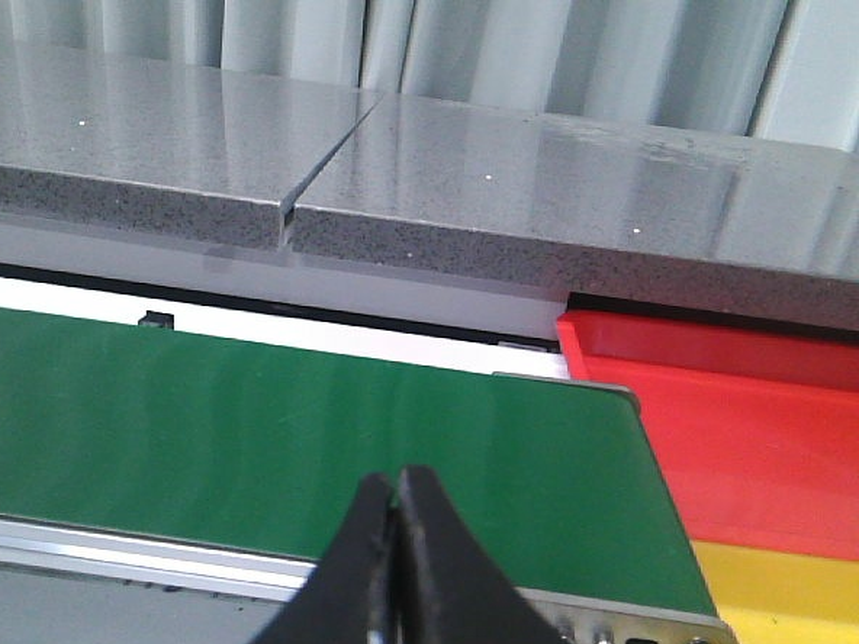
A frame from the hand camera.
What's the image-vertical offset of the yellow plastic tray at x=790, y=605 from the gripper's line in the wrist camera?
A. down by 6.7 in
B. up by 6.7 in
A

To grab the yellow plastic tray, do I steer left or right?
A. left
B. right
B

Along the gripper's pointing direction, would the yellow plastic tray lie beyond a 17 in advance?
A. Yes
B. No
B

